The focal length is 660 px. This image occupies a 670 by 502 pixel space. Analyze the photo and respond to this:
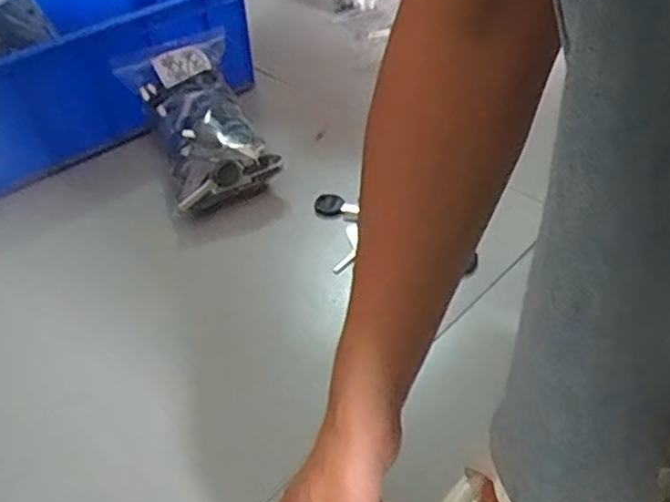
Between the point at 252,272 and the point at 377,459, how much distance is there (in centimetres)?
34.3

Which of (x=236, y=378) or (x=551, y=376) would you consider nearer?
(x=551, y=376)

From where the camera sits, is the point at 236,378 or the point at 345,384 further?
the point at 236,378

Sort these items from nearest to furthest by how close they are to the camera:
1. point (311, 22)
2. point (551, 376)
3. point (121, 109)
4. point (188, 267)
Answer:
1. point (551, 376)
2. point (188, 267)
3. point (121, 109)
4. point (311, 22)

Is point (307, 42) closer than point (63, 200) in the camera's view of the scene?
No

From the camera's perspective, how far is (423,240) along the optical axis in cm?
32.8

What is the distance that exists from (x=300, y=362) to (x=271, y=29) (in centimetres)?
53.1

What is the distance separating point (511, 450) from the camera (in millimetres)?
286

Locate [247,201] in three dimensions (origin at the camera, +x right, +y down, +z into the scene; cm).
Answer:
(-8.7, -4.9, 66.1)

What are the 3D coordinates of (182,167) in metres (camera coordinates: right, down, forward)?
(-0.150, -0.083, 0.653)

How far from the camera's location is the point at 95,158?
0.747 m

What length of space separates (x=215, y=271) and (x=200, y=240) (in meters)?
0.034

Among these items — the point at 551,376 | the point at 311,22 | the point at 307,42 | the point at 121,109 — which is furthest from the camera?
the point at 311,22

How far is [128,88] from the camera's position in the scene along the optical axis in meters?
0.734

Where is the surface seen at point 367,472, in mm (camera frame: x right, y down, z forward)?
(17, 116, 347)

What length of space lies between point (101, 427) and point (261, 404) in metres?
0.156

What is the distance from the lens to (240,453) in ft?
2.210

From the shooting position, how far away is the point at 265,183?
66.7cm

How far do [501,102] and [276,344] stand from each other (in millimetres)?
435

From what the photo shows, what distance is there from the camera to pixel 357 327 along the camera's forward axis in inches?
13.66

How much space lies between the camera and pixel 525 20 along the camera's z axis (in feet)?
0.935

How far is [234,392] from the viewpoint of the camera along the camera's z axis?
2.226 feet

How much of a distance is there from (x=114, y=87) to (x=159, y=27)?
0.081 m
